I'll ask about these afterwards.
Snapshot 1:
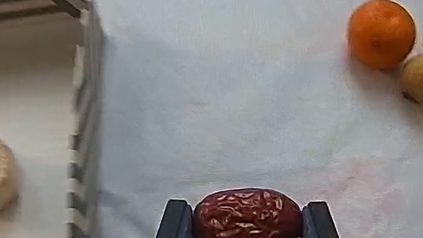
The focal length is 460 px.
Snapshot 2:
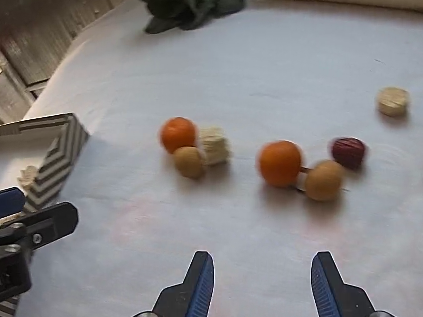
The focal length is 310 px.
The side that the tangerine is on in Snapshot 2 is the right.
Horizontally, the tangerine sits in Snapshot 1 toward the right.
